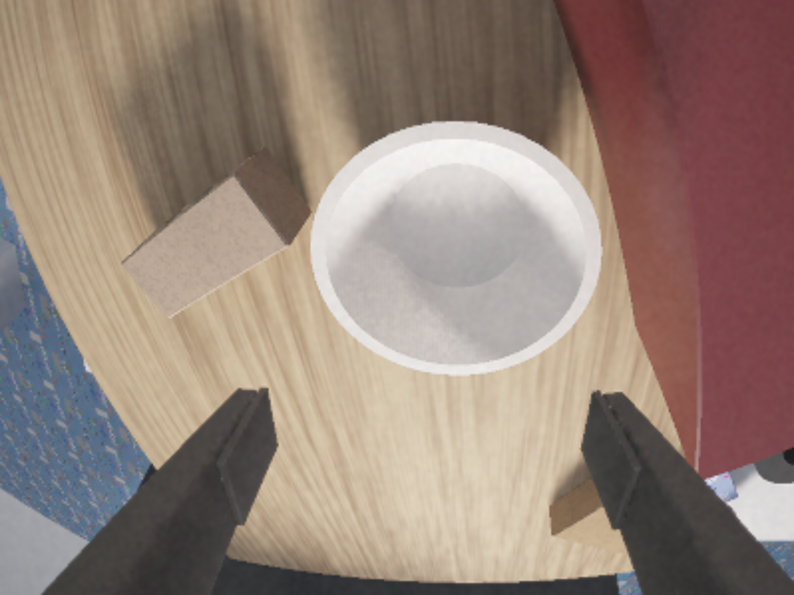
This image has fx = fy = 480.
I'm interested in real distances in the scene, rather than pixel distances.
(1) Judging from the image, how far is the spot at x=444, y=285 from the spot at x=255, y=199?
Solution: Around 7.6 cm.
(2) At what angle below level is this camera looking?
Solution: Around 54°.
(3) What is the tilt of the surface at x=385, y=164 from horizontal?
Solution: Around 60°.
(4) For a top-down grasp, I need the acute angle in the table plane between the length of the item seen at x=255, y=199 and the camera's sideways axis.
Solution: Around 32°.
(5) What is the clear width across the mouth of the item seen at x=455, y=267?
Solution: Around 8.1 cm.
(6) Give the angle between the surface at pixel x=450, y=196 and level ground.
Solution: Around 0°.
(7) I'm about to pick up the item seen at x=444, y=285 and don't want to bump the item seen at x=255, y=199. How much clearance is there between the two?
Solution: Around 1.1 cm.
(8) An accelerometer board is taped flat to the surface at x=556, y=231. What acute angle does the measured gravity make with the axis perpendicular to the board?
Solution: Around 56°.
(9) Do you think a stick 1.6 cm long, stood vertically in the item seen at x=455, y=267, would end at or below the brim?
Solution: Yes.
